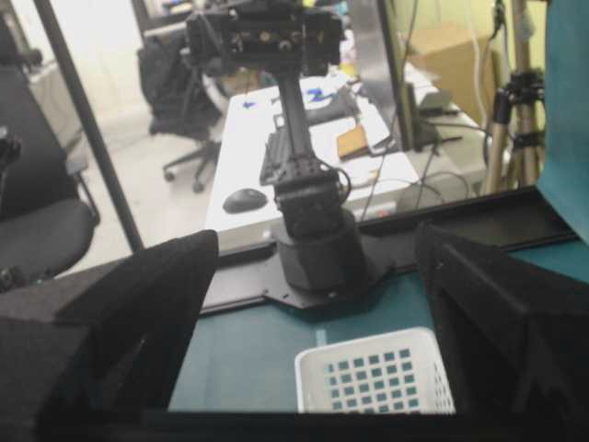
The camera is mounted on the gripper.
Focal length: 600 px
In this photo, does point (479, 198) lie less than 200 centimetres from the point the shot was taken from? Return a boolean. True
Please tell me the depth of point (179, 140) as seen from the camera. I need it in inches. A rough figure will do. 151 inches
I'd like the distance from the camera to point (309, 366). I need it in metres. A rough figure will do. 0.58 metres
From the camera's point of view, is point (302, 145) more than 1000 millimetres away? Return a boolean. False
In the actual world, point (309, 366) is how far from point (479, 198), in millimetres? 579 millimetres
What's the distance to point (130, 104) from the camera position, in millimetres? 3721 millimetres
